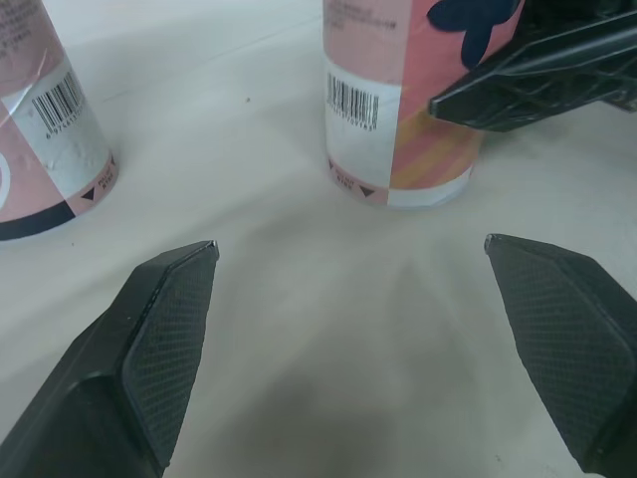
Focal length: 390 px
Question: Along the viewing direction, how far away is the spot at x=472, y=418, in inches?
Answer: 4.1 inches.

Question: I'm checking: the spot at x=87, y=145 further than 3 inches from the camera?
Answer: Yes.

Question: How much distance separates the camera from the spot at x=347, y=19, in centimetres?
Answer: 11.8 centimetres.

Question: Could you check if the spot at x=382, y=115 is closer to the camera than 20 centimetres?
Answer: Yes.

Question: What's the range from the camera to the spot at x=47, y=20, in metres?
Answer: 0.141 metres.

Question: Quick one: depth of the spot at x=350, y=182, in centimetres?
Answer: 16.6 centimetres.

